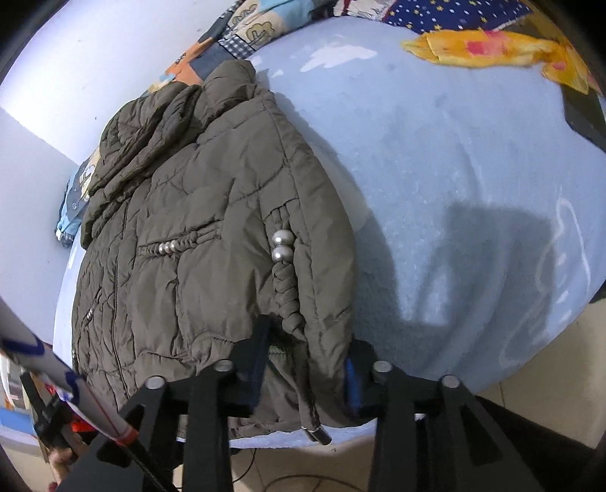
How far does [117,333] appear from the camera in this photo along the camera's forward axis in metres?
0.193

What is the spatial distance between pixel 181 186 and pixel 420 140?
9.12 inches

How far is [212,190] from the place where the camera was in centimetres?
17.6

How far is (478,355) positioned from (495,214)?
3.65 inches

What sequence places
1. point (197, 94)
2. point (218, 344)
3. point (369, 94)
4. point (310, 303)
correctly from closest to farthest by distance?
point (310, 303)
point (218, 344)
point (369, 94)
point (197, 94)

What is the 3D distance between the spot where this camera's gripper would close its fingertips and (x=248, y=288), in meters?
0.037

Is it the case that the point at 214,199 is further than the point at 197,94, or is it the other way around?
the point at 197,94

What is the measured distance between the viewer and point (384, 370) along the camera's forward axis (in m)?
0.072

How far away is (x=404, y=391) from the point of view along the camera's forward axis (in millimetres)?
61

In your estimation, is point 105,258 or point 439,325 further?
point 105,258

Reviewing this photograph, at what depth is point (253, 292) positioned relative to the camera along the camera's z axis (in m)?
0.130

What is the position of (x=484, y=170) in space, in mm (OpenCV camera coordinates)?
(142, -70, 126)

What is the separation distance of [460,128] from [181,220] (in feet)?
0.868

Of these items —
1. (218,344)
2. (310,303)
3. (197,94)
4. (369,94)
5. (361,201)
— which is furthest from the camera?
(197,94)

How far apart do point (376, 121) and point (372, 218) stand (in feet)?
0.370

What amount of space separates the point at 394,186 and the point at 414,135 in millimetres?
63

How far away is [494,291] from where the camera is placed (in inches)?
3.98

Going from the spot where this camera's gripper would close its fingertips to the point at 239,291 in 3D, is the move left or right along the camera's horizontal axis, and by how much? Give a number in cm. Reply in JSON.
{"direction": "left", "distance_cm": 3.6}

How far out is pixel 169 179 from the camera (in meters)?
0.229

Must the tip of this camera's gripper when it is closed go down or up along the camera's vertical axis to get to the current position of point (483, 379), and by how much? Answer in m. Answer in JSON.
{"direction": "down", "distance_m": 0.029}

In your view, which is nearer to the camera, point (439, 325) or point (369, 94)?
point (439, 325)

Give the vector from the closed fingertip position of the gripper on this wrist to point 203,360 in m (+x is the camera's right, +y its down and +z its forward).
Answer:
(-0.063, 0.027, 0.003)

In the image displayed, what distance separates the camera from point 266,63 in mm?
404

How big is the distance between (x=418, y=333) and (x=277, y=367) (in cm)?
7.9

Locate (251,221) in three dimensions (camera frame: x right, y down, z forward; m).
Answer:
(-0.030, -0.025, 0.145)

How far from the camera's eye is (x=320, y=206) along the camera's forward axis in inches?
4.74

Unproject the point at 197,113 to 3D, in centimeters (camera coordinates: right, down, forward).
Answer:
(-13.0, -18.9, 23.2)
